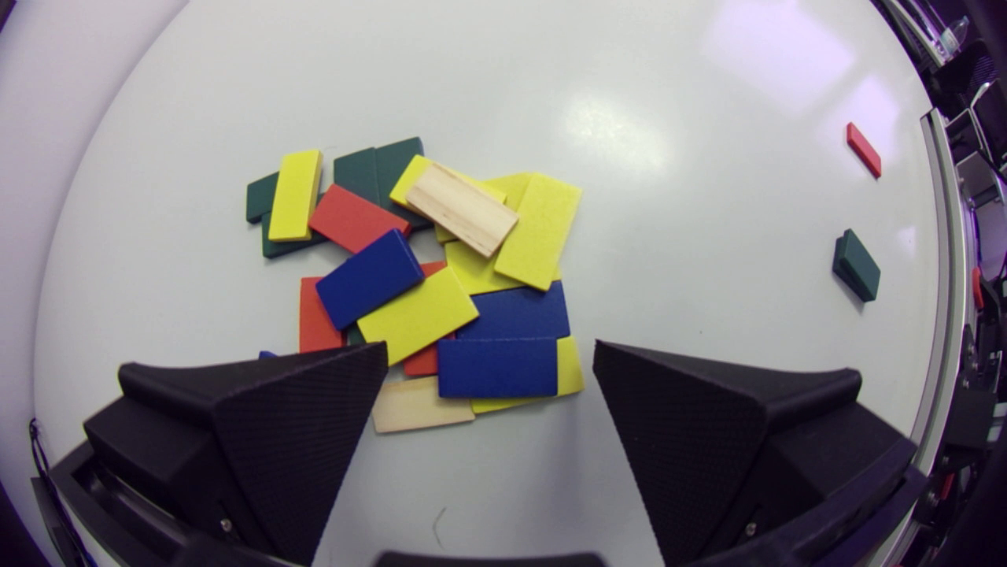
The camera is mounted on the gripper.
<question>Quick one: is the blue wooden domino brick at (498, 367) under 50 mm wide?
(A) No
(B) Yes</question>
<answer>(B)</answer>
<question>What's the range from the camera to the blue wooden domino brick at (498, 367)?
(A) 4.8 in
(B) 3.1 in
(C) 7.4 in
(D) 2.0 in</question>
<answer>(A)</answer>
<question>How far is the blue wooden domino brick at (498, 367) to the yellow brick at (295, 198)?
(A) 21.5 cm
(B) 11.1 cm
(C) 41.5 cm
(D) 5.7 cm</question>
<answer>(B)</answer>
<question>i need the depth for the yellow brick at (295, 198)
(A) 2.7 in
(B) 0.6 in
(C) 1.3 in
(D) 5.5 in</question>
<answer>(D)</answer>
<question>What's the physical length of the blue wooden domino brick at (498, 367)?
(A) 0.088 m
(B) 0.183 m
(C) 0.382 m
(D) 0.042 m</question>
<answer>(D)</answer>
